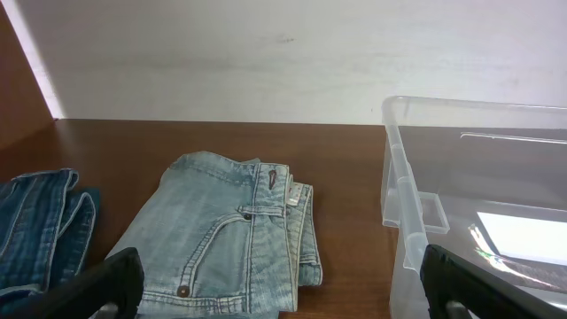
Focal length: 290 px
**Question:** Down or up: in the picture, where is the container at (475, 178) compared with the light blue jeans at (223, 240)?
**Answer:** Up.

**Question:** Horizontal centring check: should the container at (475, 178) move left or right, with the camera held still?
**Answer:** Left.

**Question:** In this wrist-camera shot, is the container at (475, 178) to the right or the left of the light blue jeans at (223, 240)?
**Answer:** Right.

